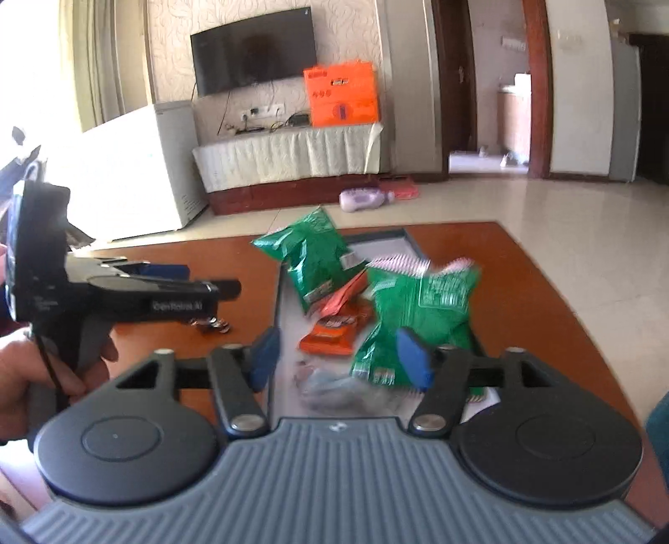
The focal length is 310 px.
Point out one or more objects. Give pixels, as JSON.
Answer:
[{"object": "clear snack pouch", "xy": [343, 387]}]

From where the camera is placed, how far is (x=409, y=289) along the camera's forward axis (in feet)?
0.777

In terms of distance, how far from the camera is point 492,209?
1.707 meters

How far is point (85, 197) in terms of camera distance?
1680mm

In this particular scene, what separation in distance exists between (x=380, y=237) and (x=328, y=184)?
1554 mm

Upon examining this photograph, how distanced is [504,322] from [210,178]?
6.567 feet

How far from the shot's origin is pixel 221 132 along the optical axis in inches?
83.62

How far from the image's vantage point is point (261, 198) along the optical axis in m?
1.980

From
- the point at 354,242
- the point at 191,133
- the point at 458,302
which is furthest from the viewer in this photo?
the point at 191,133

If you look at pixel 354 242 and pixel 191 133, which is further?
pixel 191 133

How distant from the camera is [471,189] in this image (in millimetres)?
2055

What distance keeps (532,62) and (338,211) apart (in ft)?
7.027

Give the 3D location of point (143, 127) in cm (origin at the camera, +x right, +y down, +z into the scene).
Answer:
(-120.1, -78.3, 148.2)

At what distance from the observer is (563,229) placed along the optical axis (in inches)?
56.02

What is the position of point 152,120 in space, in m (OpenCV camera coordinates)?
(-1.126, -0.810, 1.471)

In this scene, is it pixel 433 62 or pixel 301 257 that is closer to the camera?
pixel 301 257

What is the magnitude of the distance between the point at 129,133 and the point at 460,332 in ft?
6.772

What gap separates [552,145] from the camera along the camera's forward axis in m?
2.071
